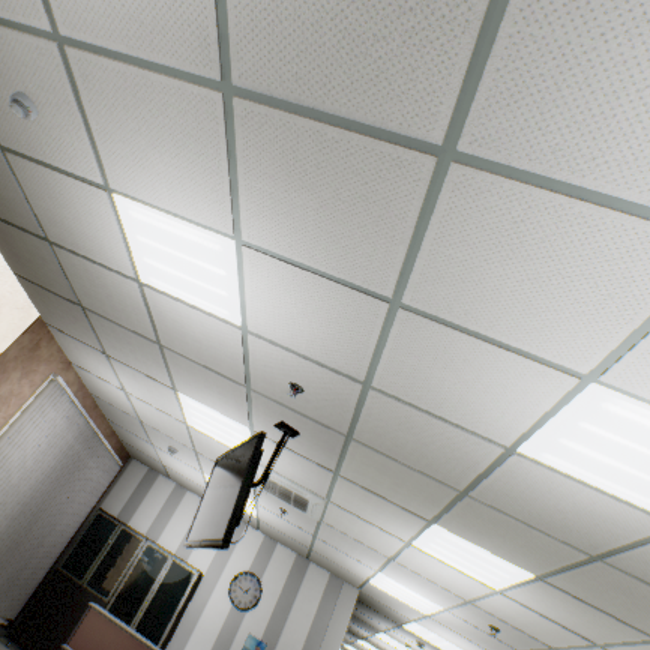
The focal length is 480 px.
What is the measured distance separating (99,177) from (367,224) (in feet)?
6.06

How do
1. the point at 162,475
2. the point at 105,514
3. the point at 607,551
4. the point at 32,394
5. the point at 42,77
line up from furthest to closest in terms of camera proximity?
the point at 162,475
the point at 105,514
the point at 32,394
the point at 607,551
the point at 42,77

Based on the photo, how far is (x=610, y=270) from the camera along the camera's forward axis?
6.63 ft

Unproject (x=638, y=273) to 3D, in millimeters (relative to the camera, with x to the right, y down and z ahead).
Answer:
(1206, -214, 1982)

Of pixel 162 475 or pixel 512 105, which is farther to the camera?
pixel 162 475

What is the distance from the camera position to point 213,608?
8.81m

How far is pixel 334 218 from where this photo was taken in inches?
94.1

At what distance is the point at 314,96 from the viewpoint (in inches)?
74.4

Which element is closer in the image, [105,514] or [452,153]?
[452,153]

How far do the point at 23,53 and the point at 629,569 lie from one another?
529cm

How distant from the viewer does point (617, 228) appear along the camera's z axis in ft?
6.11

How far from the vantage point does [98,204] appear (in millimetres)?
3193

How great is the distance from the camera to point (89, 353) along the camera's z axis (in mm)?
5924

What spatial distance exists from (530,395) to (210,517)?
2.89 m

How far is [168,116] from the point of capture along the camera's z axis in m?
2.28

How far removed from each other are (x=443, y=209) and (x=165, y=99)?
1439 mm

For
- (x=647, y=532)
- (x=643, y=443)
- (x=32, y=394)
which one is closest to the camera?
(x=643, y=443)

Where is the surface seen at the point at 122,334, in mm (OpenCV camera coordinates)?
(-2135, 79, 4897)

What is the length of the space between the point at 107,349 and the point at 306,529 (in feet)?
13.6

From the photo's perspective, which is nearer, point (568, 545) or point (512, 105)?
point (512, 105)

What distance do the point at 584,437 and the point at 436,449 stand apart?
44.5 inches

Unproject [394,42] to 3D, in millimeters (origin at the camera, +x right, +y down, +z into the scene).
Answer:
(241, -995, 1609)

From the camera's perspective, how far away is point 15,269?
4842 millimetres
